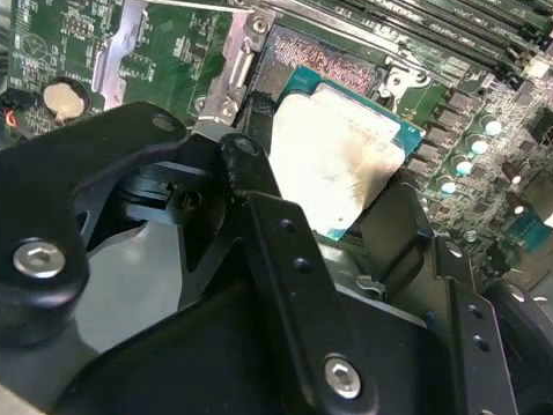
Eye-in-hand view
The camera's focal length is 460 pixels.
### How far off is the spot at pixel <303, 105> from whoever took this picture?
13.1 cm, roughly.

### What's the depth of the cpu near <334, 164> in this frame?
14.2 cm from the camera.

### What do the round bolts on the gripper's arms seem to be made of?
Shiny metal

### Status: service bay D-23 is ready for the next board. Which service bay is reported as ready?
D-23

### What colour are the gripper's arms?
The gripper's arms are black.

### Give the depth of the spot at pixel <290, 152> relative to the camera.
It's 14.0 cm away.

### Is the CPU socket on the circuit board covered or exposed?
The socket is at least partly exposed, with some of its contact area showing.

